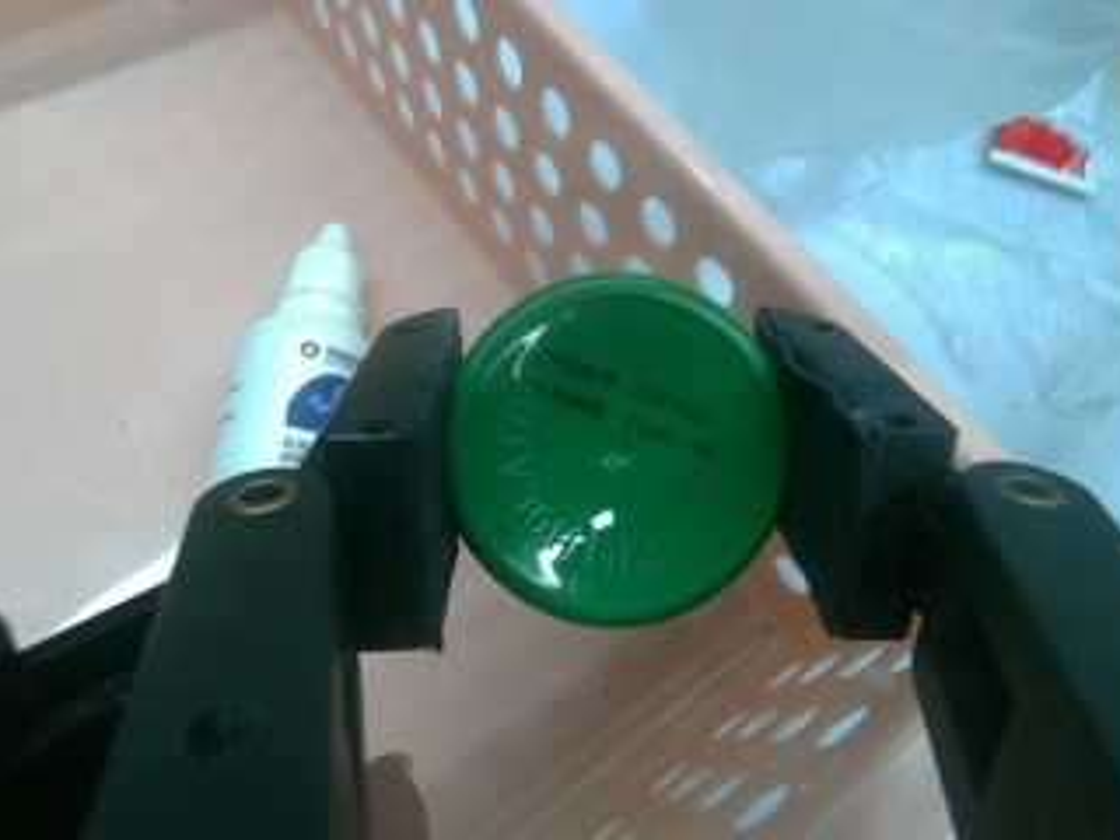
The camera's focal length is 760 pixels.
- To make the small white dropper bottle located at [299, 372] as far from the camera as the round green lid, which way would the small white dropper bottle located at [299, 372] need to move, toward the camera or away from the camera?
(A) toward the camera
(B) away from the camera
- (A)
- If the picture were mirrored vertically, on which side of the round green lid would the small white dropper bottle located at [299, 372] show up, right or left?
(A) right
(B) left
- (B)
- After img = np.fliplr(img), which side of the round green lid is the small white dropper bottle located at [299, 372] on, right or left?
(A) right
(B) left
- (A)
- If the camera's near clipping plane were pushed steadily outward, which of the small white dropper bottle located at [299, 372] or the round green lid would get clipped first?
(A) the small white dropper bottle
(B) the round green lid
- (B)
